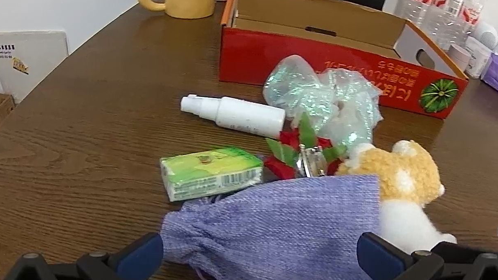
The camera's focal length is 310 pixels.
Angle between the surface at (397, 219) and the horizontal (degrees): 17
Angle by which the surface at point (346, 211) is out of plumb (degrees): 57
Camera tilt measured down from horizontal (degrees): 41
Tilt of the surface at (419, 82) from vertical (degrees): 3
